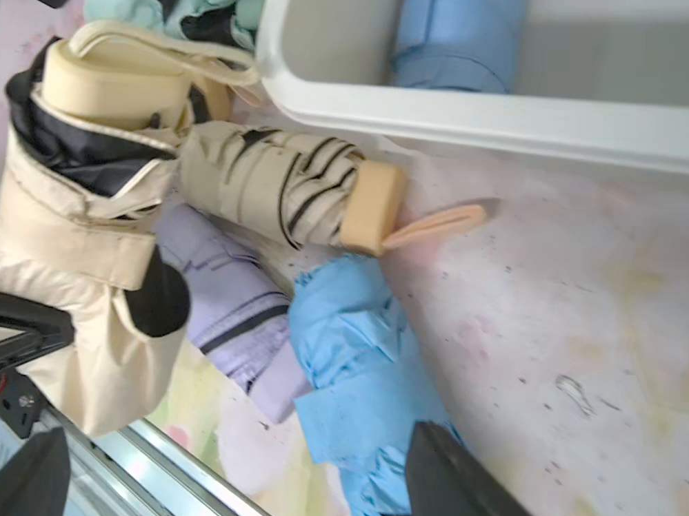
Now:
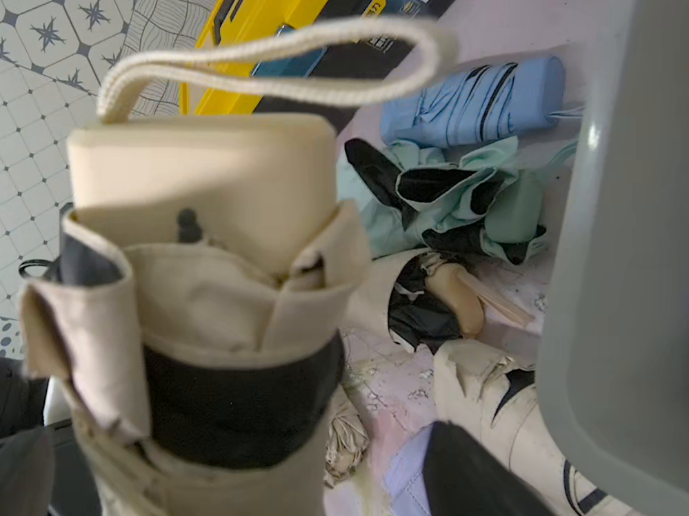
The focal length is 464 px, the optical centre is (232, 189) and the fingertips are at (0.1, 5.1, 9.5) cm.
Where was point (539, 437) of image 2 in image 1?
[263, 176]
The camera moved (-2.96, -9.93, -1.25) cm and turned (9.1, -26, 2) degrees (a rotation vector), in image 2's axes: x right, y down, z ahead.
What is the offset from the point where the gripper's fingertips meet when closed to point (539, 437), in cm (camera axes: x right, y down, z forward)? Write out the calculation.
In image 1: (263, 176)
Lens distortion: small, but non-square pixels can throw off triangulation
Estimated depth ≈ 26.8 cm
Right of the camera ≈ 17.8 cm
Down from the camera ≈ 13.4 cm
Offset = (right, down, depth) − fingertips = (17.8, 13.4, 26.8) − (0.1, 5.1, 9.5) = (17.7, 8.3, 17.3) cm
Between the fingers? no
